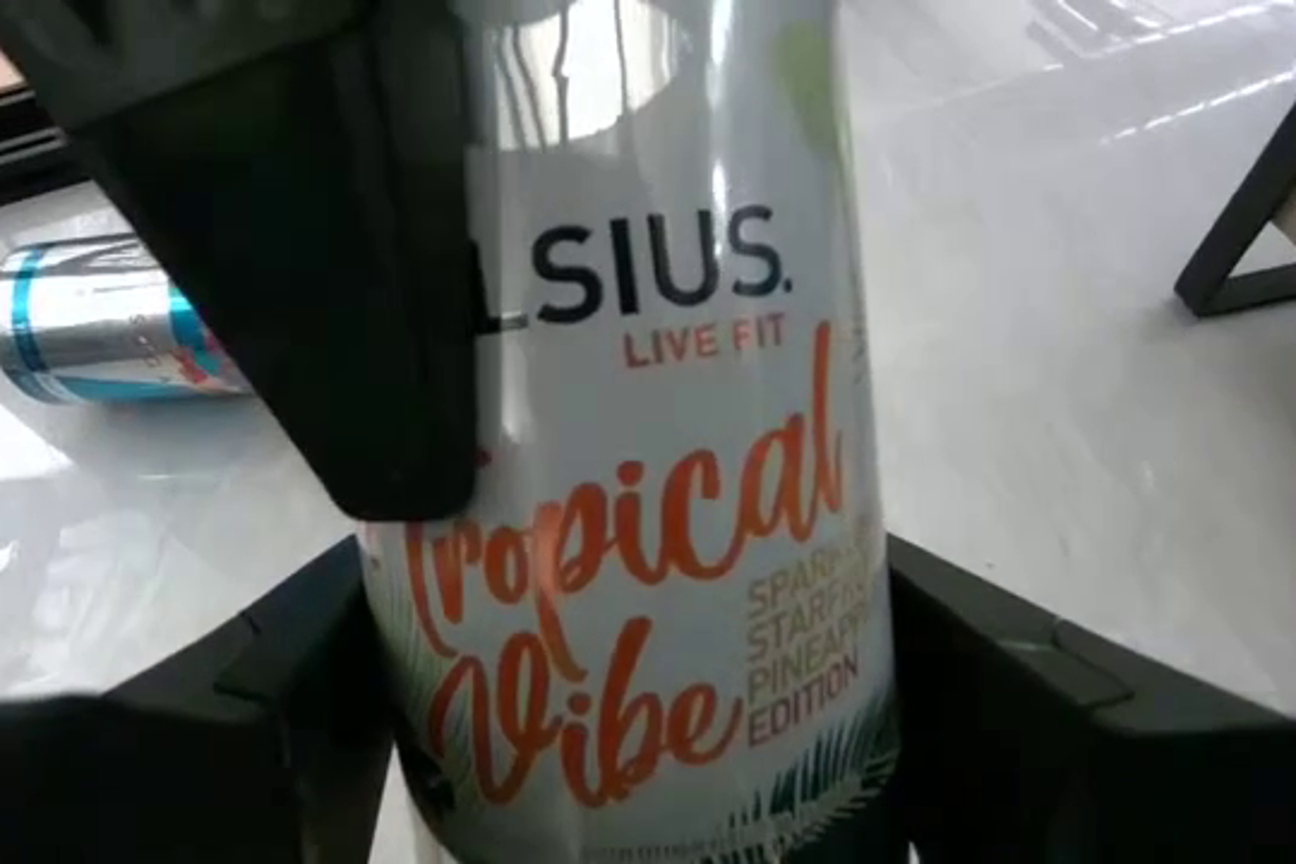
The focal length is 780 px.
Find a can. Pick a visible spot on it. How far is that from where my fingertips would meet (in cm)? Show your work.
Where the fingertips would meet: at (630, 561), depth ≈ 10.9 cm
Can: at (97, 337), depth ≈ 22.2 cm
Forward = object depth - fingertip depth = 22.2 - 10.9 = 11.3 cm
Right of the fingertips ≈ -14.3 cm
Down from the fingertips ≈ -4.5 cm
Distance = √(forward² + right² + down²) = √(11.3² + (-14.3)² + (-4.5)²) = 18.8 cm
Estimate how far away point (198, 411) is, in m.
0.261
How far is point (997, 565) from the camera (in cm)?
18.1
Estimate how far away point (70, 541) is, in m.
0.240
